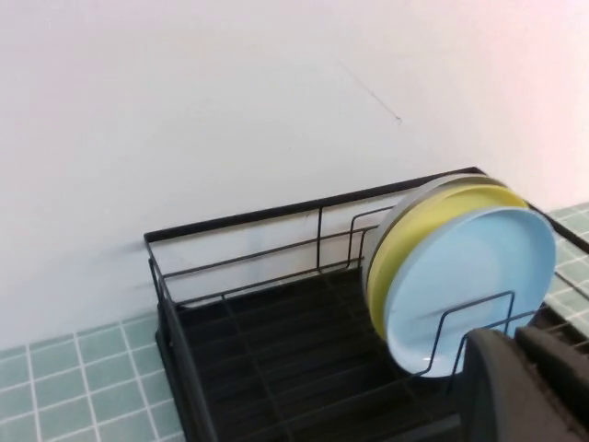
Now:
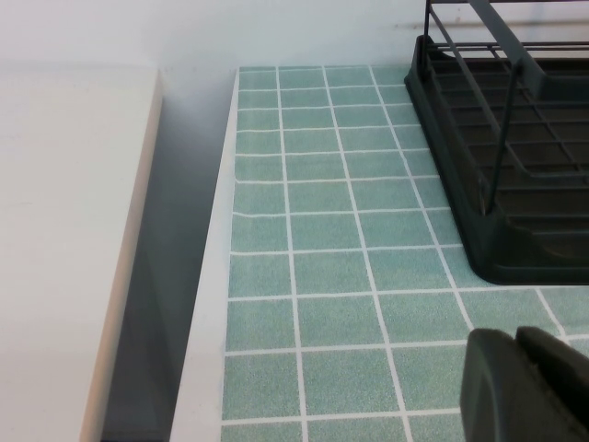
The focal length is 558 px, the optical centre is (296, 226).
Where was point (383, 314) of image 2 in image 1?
out of view
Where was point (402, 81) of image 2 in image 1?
[154, 338]
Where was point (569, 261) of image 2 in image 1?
out of view
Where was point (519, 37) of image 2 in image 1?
[247, 271]
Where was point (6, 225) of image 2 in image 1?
out of view
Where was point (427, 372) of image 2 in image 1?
out of view
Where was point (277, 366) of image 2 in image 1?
out of view
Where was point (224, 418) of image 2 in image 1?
out of view
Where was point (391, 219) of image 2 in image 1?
out of view
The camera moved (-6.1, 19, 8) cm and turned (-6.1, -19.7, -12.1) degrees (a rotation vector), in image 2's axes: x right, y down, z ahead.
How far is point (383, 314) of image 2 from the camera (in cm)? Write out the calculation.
In image 1: out of view, so can't triangulate
Depth by eye ≈ 31.9 cm
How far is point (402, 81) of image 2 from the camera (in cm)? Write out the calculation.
In image 1: (154, 338)
Lens distortion: small
With the camera's turn undone = (154, 338) rotated by (6.1, 19.7, 12.1) degrees = (335, 264)
Parallax in y = 264 - 81 = 183 px
Pixels from centre = 264 - 226 = 38 px
Depth = (focal length · move down - pixels from centre · move ahead) / parallax = (558 · 19 - 38 · 8) / 183 = (10602 - 304) / 183 = 10298 / 183 = 56.3 cm
